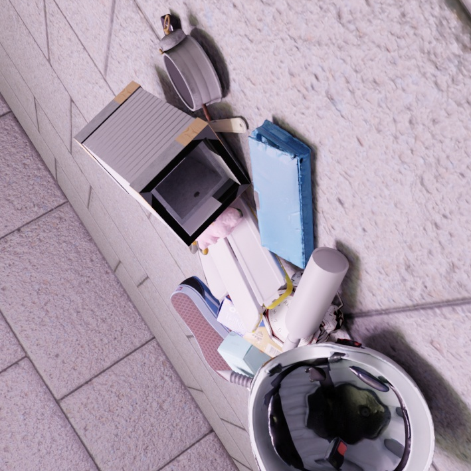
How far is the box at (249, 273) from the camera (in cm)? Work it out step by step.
Edges: (240, 197), (250, 332)
True size ≈ 22.1 cm
Apparent size = √((250 − 240)² + (332 − 197)²) = 135 px
Focal length ≈ 610 px
Depth = focal length × true size / apparent size = 610 × 22.1 / 135 = 99.9 cm
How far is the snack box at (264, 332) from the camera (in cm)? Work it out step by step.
Edges: (217, 320), (335, 314)
True size ≈ 20.4 cm
Apparent size = √((335 − 217)² + (320 − 314)²) = 118 px
Depth = focal length × true size / apparent size = 610 × 20.4 / 118 = 105.5 cm
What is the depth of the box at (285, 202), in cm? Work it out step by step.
Edges: (279, 126), (284, 259)
True size ≈ 18.6 cm
Apparent size = √((284 − 279)² + (259 − 126)²) = 133 px
Depth = focal length × true size / apparent size = 610 × 18.6 / 133 = 85.3 cm
